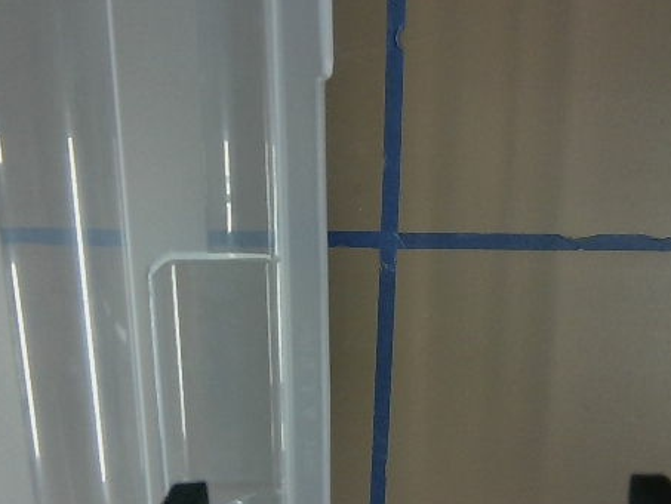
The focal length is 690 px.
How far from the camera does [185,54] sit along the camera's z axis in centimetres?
37.7

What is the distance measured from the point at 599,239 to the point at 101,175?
0.293 metres

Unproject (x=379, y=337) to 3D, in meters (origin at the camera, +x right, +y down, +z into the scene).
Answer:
(0.027, 0.052, 0.422)

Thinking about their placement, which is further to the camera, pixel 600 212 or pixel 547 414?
pixel 547 414

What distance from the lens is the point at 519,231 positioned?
408mm

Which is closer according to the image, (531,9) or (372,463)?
(531,9)

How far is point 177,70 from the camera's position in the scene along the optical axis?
37.9cm

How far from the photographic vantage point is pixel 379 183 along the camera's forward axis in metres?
0.398

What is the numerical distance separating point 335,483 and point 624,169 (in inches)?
10.47

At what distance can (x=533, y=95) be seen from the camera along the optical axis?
0.389m

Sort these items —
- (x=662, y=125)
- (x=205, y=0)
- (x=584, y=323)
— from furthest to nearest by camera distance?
(x=584, y=323) > (x=662, y=125) > (x=205, y=0)

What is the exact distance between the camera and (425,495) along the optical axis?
1.478ft

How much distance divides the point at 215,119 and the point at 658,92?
10.01 inches

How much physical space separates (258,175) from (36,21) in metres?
0.141

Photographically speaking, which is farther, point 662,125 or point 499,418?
point 499,418

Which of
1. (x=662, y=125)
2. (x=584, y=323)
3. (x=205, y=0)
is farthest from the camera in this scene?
(x=584, y=323)

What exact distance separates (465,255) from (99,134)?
0.220 metres

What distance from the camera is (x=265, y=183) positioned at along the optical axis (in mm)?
396

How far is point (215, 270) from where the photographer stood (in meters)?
0.408

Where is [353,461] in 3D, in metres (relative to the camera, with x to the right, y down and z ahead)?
(0.011, 0.134, 0.443)

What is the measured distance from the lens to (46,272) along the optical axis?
40.4cm

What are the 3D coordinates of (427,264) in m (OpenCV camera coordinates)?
(0.055, 0.008, 0.411)
